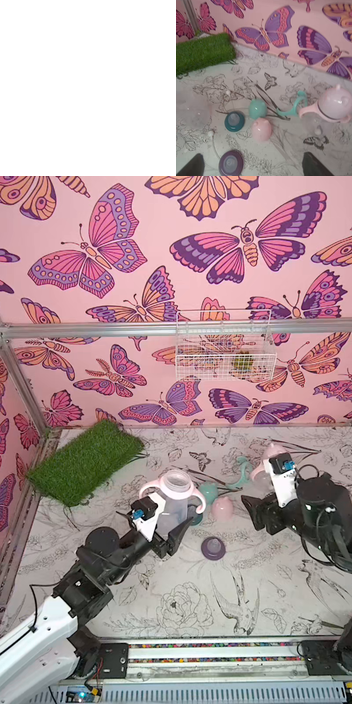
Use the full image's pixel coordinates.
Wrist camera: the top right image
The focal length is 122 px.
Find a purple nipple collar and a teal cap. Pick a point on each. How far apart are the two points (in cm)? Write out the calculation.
Purple nipple collar: pixel (230, 165), depth ≈ 33.3 cm
Teal cap: pixel (258, 109), depth ≈ 41.5 cm
Difference across the image ≈ 15.2 cm
Depth difference = 41.5 − 33.3 = 8.2 cm
Distance = √(difference across the image² + depth difference²) = √(15.2² + 8.2²) = 17.3 cm
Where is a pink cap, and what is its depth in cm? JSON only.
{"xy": [334, 104], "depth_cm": 27.6}
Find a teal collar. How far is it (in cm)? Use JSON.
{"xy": [234, 121], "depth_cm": 40.5}
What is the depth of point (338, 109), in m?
0.275
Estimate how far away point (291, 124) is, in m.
0.424
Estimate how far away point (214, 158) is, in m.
0.369
